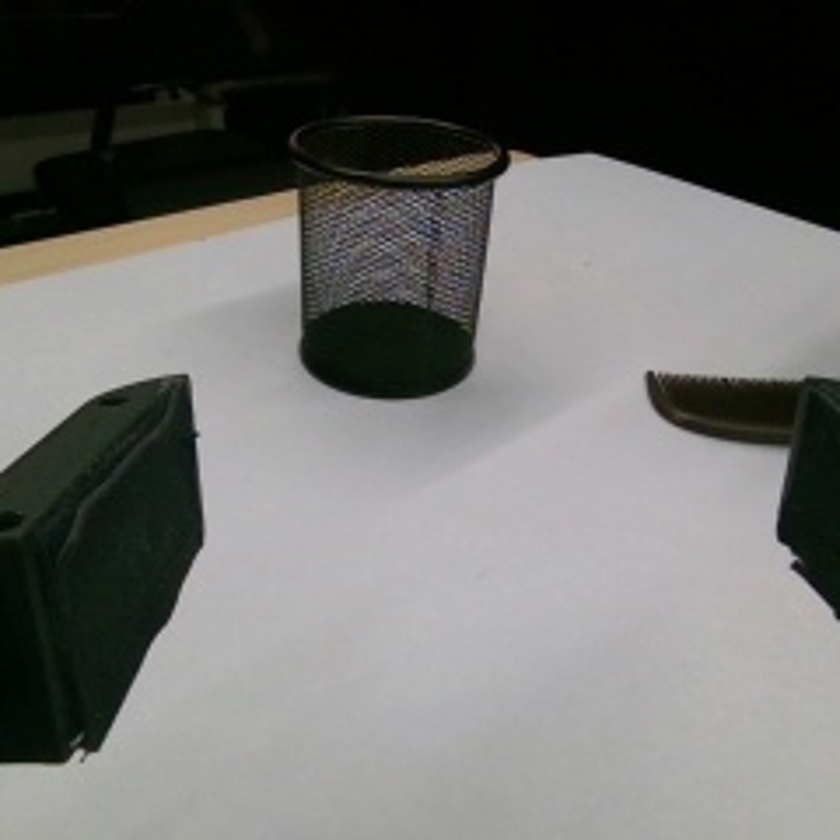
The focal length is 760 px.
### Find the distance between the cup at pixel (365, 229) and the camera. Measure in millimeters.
About 291 mm.

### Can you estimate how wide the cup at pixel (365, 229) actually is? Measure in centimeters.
About 7.5 cm.

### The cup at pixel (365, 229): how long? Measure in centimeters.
About 12.7 cm.

